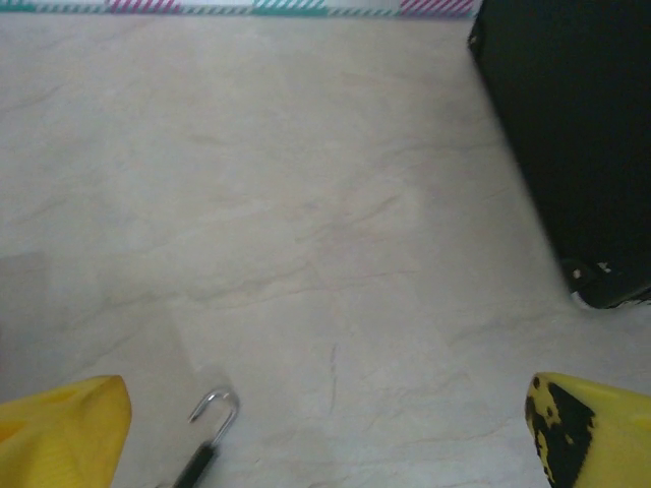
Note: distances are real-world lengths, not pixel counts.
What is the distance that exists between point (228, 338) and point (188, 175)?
0.15 metres

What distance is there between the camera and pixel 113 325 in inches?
11.23

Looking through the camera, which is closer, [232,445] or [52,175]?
[232,445]

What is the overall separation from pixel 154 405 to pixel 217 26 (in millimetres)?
394

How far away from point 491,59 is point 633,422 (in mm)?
381

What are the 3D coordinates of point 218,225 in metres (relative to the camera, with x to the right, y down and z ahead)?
(-0.083, -0.016, 0.325)

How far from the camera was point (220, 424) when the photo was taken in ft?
0.84

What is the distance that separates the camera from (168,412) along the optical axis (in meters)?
0.26

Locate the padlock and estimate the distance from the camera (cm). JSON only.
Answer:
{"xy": [196, 465], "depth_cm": 23.7}

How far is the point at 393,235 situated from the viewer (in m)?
0.32

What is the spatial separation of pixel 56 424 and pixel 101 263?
0.878ft

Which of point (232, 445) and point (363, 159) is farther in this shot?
point (363, 159)

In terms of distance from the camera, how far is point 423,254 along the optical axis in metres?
0.32

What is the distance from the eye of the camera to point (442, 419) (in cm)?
26.0

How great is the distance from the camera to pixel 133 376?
0.27 meters

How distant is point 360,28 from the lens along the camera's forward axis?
17.52 inches

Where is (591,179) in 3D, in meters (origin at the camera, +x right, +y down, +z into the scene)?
(0.178, -0.043, 0.261)
